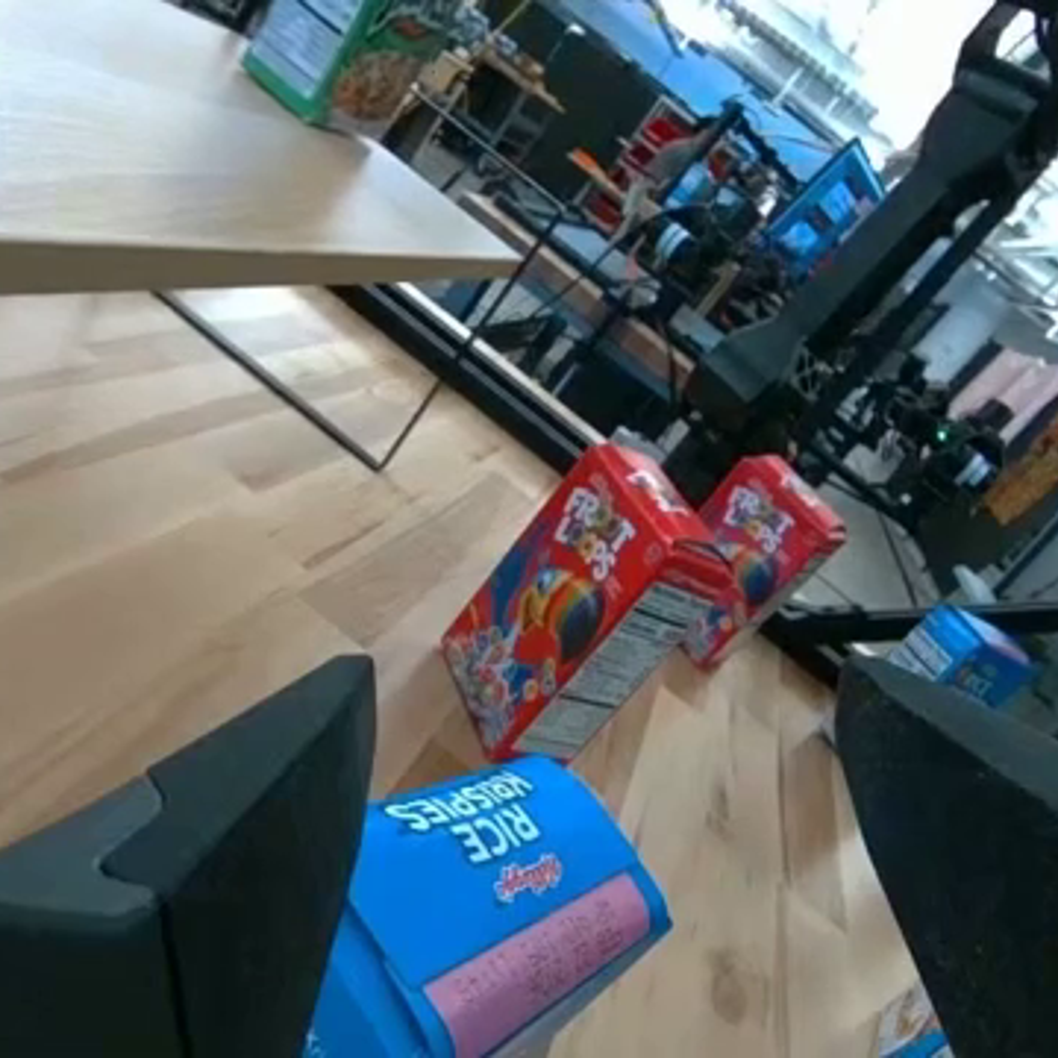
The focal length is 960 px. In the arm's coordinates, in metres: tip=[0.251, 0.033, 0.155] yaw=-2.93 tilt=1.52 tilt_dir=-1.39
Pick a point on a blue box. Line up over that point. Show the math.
Blue box: at (501, 880)
Going straight down, the gripper lands at: (405, 951)
Gap right in the picture ≈ 0.013 m
Gap up in the picture ≈ 0.019 m
Picture right, in the arm's axes = (cos(yaw), sin(yaw)) = (cos(-2.93), sin(-2.93)) = (-0.978, -0.210)
Picture up, in the arm's axes = (-sin(yaw), cos(yaw)) = (0.210, -0.978)
Move = gap right × picture right + gap up × picture up = 0.013 × (-0.978, -0.210) + 0.019 × (0.210, -0.978) = (-0.009, -0.021) m
Target = tip + move = (0.251, 0.033) + (-0.009, -0.021) = (0.242, 0.012) m
Distance to move = √((-0.009)² + (-0.021)²) = 0.023 m
Lined up already (within 0.02 m)? 0.023 ≥ 0.02, so no
